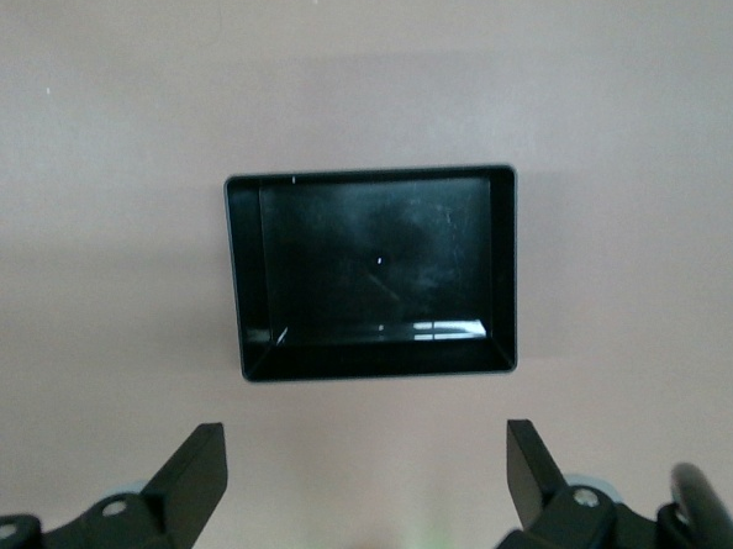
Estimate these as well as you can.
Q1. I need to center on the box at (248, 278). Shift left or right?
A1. left

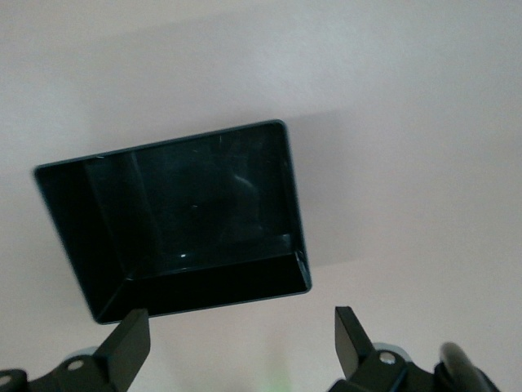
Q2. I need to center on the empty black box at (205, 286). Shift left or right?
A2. left

